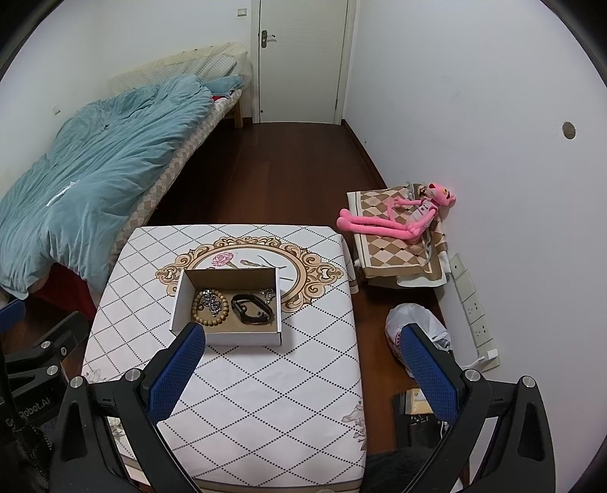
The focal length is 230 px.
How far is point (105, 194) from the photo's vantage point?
446 mm

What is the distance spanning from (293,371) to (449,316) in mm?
737

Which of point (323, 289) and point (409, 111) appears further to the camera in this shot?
point (409, 111)

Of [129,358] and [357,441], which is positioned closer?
[357,441]

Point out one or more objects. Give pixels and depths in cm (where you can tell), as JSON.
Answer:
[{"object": "white plastic bag", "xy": [417, 319]}, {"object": "blue duvet", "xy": [87, 167]}, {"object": "wooden bead bracelet", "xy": [196, 307]}, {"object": "small open cardboard box", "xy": [227, 338], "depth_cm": 34.4}, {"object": "black wristband", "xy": [253, 308], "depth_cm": 43.3}, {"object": "pink plush toy", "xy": [398, 219], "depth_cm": 95.5}]

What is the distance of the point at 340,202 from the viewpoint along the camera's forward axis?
4.521 ft

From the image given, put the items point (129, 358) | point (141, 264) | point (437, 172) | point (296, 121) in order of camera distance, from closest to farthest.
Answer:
point (129, 358), point (141, 264), point (437, 172), point (296, 121)

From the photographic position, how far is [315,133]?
2.057 metres

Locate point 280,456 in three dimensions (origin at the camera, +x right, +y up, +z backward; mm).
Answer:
(-33, -312, -268)

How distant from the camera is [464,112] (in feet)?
1.867

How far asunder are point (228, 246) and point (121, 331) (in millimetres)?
320

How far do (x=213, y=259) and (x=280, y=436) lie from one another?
0.387 meters

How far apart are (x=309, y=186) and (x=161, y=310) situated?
123.4 cm

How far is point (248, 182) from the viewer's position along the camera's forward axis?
4.765ft

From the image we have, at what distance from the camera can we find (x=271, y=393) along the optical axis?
0.337 meters

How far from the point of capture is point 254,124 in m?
2.158

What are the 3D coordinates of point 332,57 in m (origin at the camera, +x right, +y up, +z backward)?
(0.292, 1.923, -1.621)

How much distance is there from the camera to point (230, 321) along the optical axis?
0.412 meters
